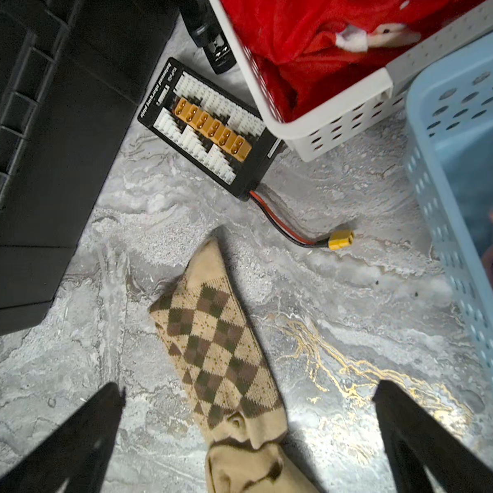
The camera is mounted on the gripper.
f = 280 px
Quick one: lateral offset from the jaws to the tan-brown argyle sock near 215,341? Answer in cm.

3.5 cm left

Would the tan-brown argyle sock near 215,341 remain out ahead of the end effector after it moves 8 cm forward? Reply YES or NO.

YES

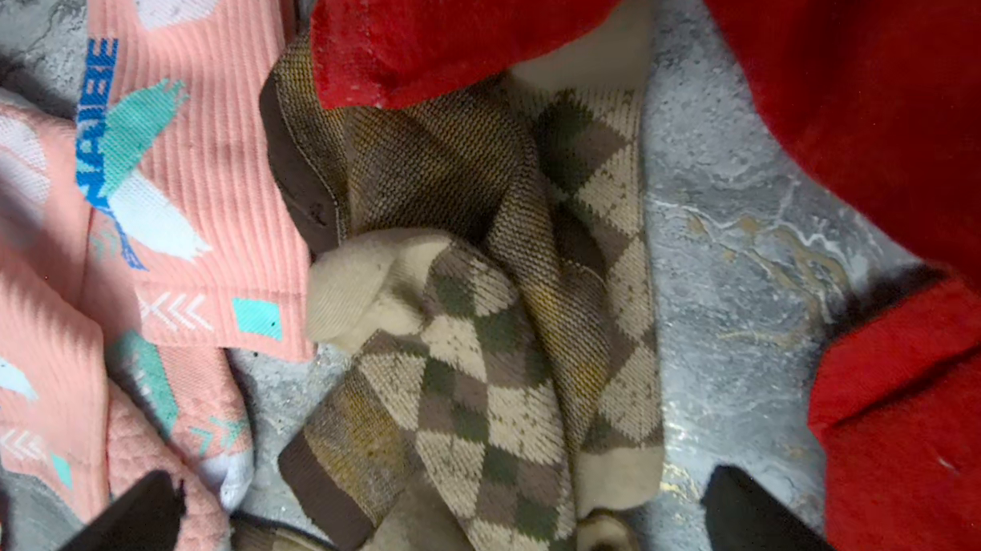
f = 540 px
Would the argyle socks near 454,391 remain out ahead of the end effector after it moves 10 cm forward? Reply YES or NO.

NO

